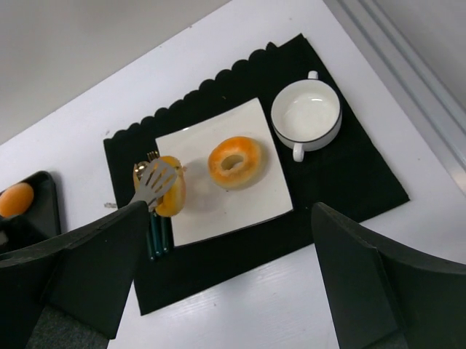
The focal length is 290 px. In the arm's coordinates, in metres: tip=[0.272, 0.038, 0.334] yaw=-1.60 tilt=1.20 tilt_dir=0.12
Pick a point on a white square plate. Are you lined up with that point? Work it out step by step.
White square plate: pixel (214, 211)
Spot straight below the gripper: (311, 243)
Error right in the picture: about -0.155 m
Error up in the picture: about 0.054 m
Picture right, in the arm's axes = (cos(yaw), sin(yaw)) = (cos(-1.60), sin(-1.60)) = (-0.029, -1.000)
Picture up, in the arm's axes = (-sin(yaw), cos(yaw)) = (1.000, -0.029)
Move = error right * picture right + error up * picture up = -0.155 * (-0.029, -1.000) + 0.054 * (1.000, -0.029) = (0.058, 0.153) m
Goal = tip + move = (0.272, 0.038) + (0.058, 0.153) = (0.330, 0.191) m
Distance to move = sqrt(0.058^2 + 0.153^2) = 0.164 m
Lined up (within 0.02 m)? 0.164 >= 0.02, so no
